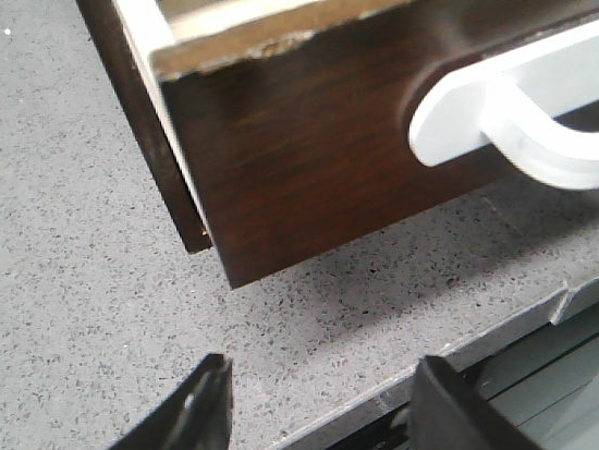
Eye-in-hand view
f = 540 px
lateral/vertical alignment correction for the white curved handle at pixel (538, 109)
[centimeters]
Right 5.4 centimetres, up 5.5 centimetres
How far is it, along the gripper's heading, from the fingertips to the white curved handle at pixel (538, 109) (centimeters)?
About 3.7 centimetres
